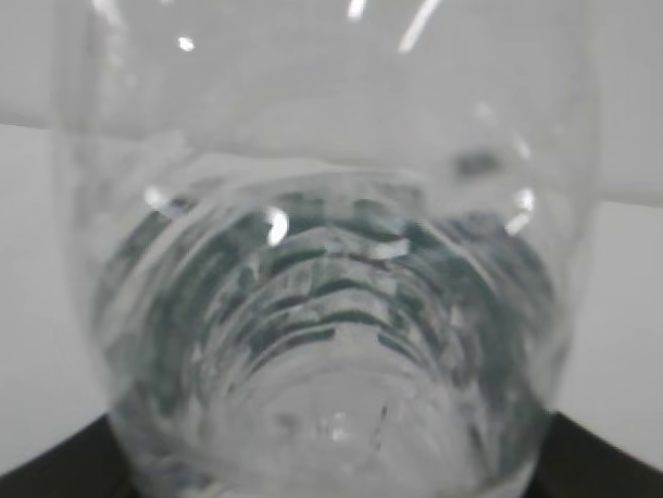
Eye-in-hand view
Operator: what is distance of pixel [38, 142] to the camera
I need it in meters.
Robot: 0.497
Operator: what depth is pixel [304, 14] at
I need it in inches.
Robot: 13.2
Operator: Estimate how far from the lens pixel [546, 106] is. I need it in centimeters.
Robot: 35.8
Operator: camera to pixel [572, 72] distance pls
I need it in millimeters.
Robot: 346
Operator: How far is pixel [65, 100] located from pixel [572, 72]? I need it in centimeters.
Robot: 36.1
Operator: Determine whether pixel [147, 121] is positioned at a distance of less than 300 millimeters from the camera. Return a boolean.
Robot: false
